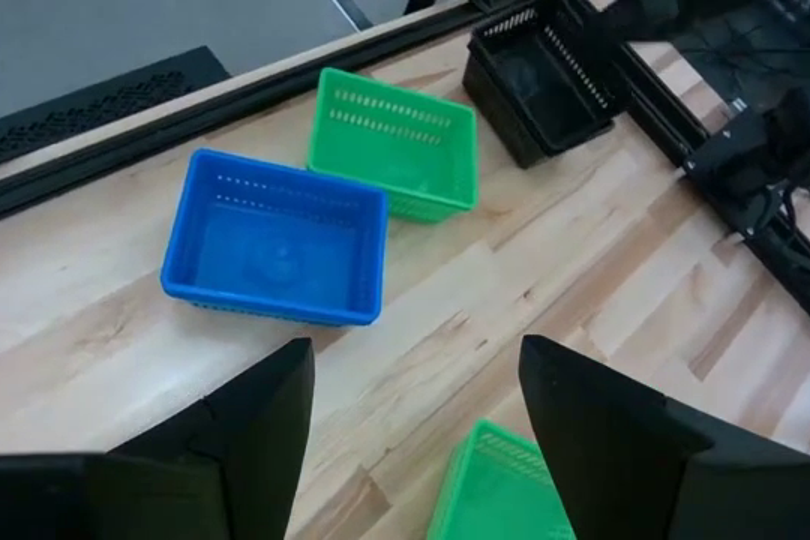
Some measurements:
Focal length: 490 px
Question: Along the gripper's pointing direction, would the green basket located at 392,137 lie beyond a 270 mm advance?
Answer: yes

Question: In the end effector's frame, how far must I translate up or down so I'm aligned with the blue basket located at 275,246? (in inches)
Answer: 2.6 in down

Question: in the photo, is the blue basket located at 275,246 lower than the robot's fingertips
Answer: no

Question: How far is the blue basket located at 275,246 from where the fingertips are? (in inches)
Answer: 12.9 in

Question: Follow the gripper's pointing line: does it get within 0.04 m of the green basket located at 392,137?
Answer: yes

